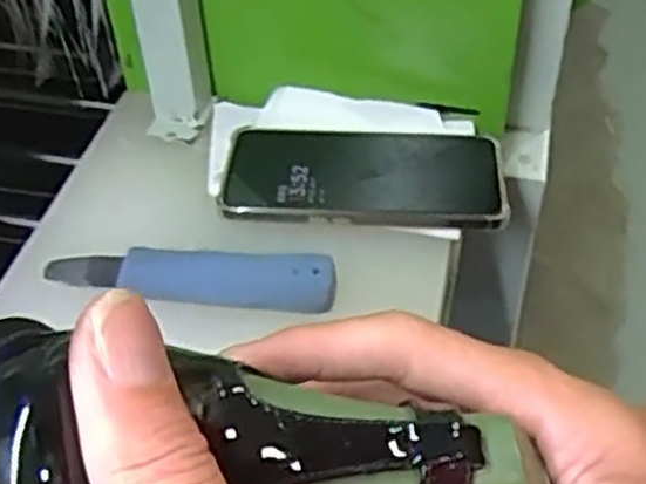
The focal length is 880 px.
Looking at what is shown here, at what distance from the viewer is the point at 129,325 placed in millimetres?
177

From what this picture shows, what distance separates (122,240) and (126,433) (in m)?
0.34

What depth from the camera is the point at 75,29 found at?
622mm

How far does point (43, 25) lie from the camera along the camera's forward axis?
606 mm

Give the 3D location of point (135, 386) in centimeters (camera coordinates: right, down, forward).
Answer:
(-3.6, 2.7, 17.3)

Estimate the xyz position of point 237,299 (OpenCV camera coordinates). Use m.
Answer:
(-0.044, 0.029, 0.467)

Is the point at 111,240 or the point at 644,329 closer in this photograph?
the point at 111,240

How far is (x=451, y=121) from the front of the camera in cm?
56.4

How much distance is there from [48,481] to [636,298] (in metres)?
1.33

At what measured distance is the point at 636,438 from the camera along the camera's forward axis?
0.883 feet

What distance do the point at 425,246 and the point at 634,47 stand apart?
1.74m

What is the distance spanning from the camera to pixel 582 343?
63.76 inches

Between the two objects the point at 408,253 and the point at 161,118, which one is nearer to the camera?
the point at 408,253

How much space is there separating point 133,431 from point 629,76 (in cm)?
206.6

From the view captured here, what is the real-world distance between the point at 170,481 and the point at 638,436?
6.40 inches

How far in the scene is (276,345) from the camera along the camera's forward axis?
0.25 metres

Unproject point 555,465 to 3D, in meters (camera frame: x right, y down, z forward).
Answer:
(0.070, 0.067, 0.266)

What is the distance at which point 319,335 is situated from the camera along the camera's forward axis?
9.89 inches

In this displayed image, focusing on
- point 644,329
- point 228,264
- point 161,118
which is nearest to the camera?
point 228,264

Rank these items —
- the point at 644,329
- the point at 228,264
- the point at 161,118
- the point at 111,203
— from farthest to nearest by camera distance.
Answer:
the point at 644,329 → the point at 161,118 → the point at 111,203 → the point at 228,264

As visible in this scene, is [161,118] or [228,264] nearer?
[228,264]

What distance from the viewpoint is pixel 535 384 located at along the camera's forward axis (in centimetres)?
26.7

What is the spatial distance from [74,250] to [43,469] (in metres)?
0.33
